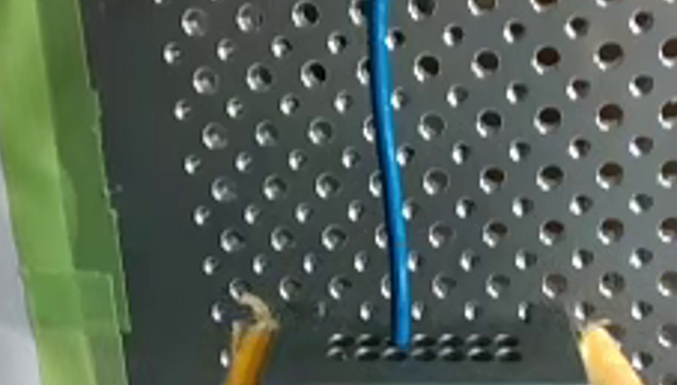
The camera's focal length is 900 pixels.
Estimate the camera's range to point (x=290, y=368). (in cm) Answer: 11.5
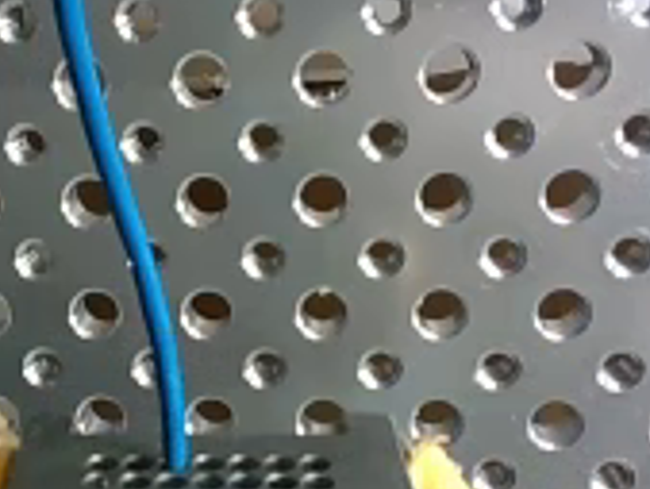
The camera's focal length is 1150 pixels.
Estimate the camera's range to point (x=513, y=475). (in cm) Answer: 21.0
